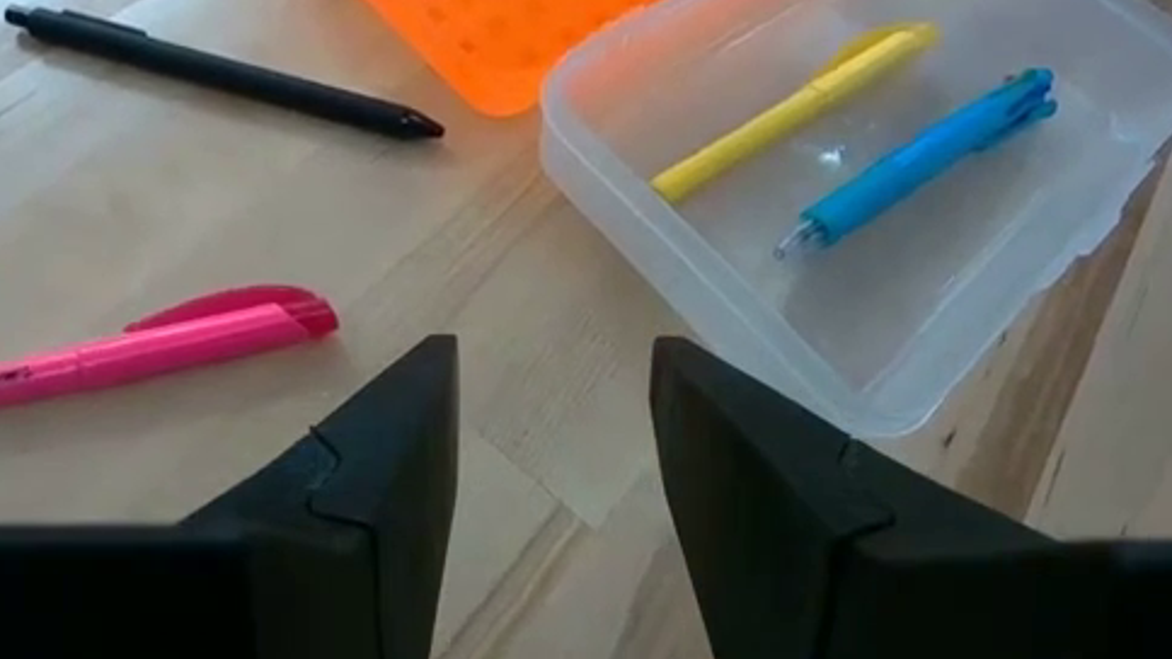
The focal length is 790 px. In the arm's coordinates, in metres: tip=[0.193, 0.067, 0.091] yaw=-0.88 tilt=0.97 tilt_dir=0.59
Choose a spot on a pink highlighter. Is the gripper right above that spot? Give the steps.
Pink highlighter: at (233, 323)
Spot straight below the gripper: (480, 552)
Offset right in the picture ≈ -0.066 m
Offset up in the picture ≈ 0.051 m
Picture right, in the arm's axes = (cos(yaw), sin(yaw)) = (cos(-0.88), sin(-0.88)) = (0.637, -0.771)
Picture up, in the arm's axes = (-sin(yaw), cos(yaw)) = (0.771, 0.637)
Move = offset right * picture right + offset up * picture up = -0.066 * (0.637, -0.771) + 0.051 * (0.771, 0.637) = (-0.003, 0.083) m
Target = tip + move = (0.193, 0.067) + (-0.003, 0.083) = (0.190, 0.150) m
Length of the move = sqrt((-0.003)^2 + 0.083^2) = 0.083 m
Lined up (within 0.02 m)? 0.083 >= 0.02, so no
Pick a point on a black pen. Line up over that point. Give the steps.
Black pen: at (71, 30)
Spot straight below the gripper: (480, 552)
Offset right in the picture ≈ -0.134 m
Offset up in the picture ≈ 0.150 m
Picture right, in the arm's axes = (cos(yaw), sin(yaw)) = (cos(-0.88), sin(-0.88)) = (0.637, -0.771)
Picture up, in the arm's axes = (-sin(yaw), cos(yaw)) = (0.771, 0.637)
Move = offset right * picture right + offset up * picture up = -0.134 * (0.637, -0.771) + 0.150 * (0.771, 0.637) = (0.030, 0.199) m
Target = tip + move = (0.193, 0.067) + (0.030, 0.199) = (0.223, 0.266) m
Length of the move = sqrt(0.030^2 + 0.199^2) = 0.201 m
Lined up before the move (within 0.02 m)? 0.201 >= 0.02, so no
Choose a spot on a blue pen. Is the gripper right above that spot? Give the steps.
Blue pen: at (1013, 105)
Spot straight below the gripper: (480, 552)
Offset right in the picture ≈ 0.185 m
Offset up in the picture ≈ 0.148 m
Picture right, in the arm's axes = (cos(yaw), sin(yaw)) = (cos(-0.88), sin(-0.88)) = (0.637, -0.771)
Picture up, in the arm's axes = (-sin(yaw), cos(yaw)) = (0.771, 0.637)
Move = offset right * picture right + offset up * picture up = 0.185 * (0.637, -0.771) + 0.148 * (0.771, 0.637) = (0.232, -0.048) m
Target = tip + move = (0.193, 0.067) + (0.232, -0.048) = (0.425, 0.019) m
Length of the move = sqrt(0.232^2 + (-0.048)^2) = 0.237 m
Lined up (within 0.02 m)? 0.237 >= 0.02, so no
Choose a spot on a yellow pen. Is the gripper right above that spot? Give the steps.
Yellow pen: at (885, 49)
Spot straight below the gripper: (480, 552)
Offset right in the picture ≈ 0.144 m
Offset up in the picture ≈ 0.173 m
Picture right, in the arm's axes = (cos(yaw), sin(yaw)) = (cos(-0.88), sin(-0.88)) = (0.637, -0.771)
Picture up, in the arm's axes = (-sin(yaw), cos(yaw)) = (0.771, 0.637)
Move = offset right * picture right + offset up * picture up = 0.144 * (0.637, -0.771) + 0.173 * (0.771, 0.637) = (0.225, -0.001) m
Target = tip + move = (0.193, 0.067) + (0.225, -0.001) = (0.418, 0.066) m
Length of the move = sqrt(0.225^2 + (-0.001)^2) = 0.225 m
Lined up (within 0.02 m)? 0.225 >= 0.02, so no
